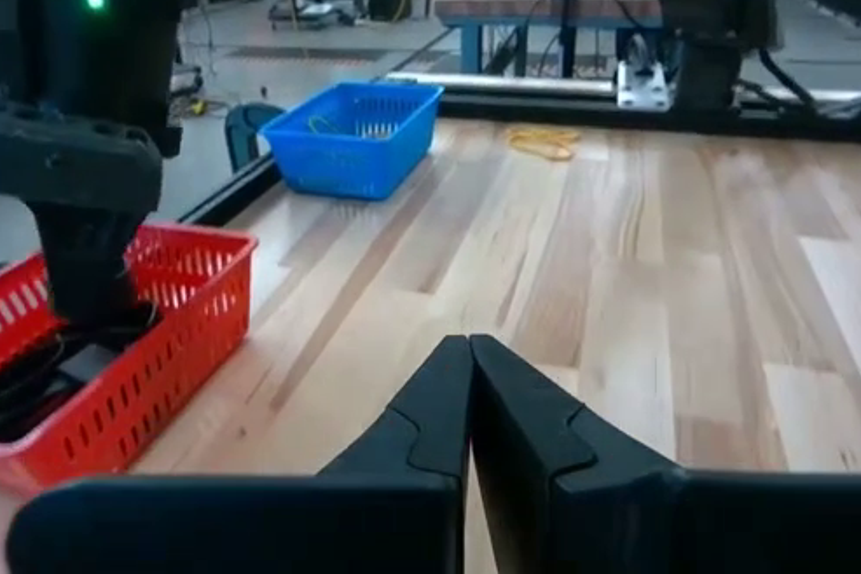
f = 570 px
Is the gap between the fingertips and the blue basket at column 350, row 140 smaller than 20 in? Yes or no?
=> yes
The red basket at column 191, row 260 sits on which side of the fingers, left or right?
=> left
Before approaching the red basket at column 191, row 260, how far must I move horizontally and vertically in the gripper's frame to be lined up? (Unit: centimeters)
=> 13.8 cm left, then 4.9 cm down
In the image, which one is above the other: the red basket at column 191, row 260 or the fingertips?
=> the red basket at column 191, row 260
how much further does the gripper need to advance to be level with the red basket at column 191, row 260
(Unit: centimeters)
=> ~19.8 cm
